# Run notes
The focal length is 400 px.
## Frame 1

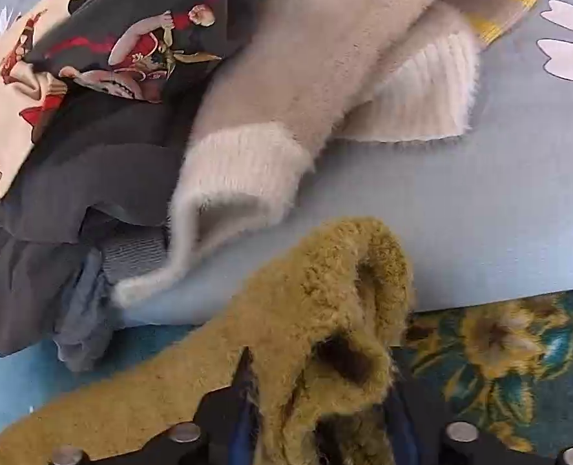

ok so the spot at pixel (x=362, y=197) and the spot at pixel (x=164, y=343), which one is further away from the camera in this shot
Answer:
spot at pixel (x=164, y=343)
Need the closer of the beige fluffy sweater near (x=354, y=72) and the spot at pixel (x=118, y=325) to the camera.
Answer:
beige fluffy sweater near (x=354, y=72)
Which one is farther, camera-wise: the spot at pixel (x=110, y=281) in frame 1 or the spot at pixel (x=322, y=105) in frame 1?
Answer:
spot at pixel (x=110, y=281) in frame 1
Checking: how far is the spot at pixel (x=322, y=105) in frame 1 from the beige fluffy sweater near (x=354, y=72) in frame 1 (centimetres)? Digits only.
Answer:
2.2
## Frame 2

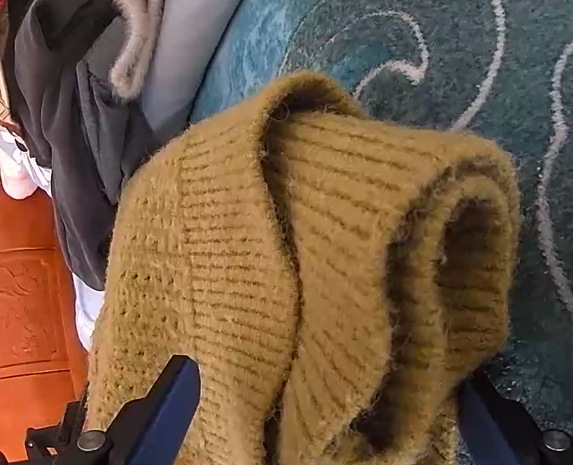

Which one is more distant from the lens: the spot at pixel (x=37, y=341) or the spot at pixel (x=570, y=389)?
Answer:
spot at pixel (x=37, y=341)
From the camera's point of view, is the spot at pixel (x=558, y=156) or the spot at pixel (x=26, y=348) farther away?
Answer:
spot at pixel (x=26, y=348)
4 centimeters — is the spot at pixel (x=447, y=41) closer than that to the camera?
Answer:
no
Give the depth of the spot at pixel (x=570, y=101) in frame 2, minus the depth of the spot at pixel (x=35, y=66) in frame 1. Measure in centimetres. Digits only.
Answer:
-10.7
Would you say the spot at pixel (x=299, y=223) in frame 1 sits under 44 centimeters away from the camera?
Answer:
yes
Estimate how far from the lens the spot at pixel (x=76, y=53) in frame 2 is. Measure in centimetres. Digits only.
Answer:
19.2
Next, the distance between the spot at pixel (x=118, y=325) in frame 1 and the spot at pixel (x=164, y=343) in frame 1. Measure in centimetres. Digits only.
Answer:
3.9
